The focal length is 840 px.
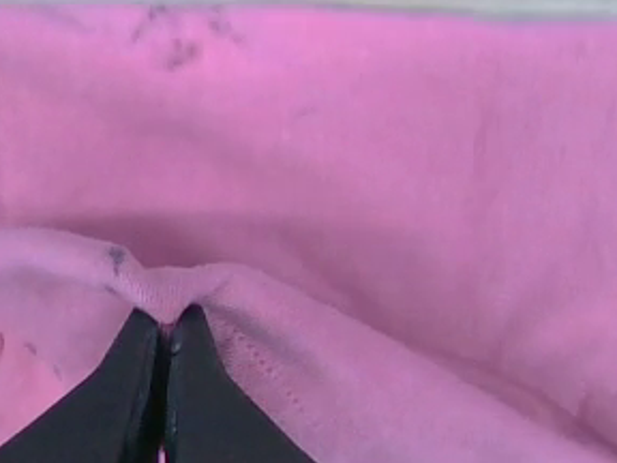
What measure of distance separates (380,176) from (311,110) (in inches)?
1.10

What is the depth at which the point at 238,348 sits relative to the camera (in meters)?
0.227

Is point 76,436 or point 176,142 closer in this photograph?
point 76,436

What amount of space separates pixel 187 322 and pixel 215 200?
116 millimetres

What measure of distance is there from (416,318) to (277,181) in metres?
0.058

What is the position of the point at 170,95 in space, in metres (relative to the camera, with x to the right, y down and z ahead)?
(-0.041, -0.040, 0.245)

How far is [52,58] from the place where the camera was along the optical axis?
0.242 m

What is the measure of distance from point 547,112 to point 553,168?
16 millimetres

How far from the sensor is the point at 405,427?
0.770 feet

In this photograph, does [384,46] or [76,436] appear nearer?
[76,436]

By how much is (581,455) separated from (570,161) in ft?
0.274

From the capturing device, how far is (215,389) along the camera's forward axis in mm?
104

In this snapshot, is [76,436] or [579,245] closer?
[76,436]

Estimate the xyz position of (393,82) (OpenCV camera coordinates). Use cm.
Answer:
(2.4, -4.3, 24.6)

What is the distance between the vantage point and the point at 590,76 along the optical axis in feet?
0.814

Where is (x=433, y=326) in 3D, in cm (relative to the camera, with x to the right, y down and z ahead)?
(3.6, 2.8, 25.5)

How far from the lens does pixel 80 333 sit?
0.232 meters

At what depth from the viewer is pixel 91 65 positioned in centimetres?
24.3

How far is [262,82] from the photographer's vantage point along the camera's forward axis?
245mm

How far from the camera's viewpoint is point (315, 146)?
0.812ft
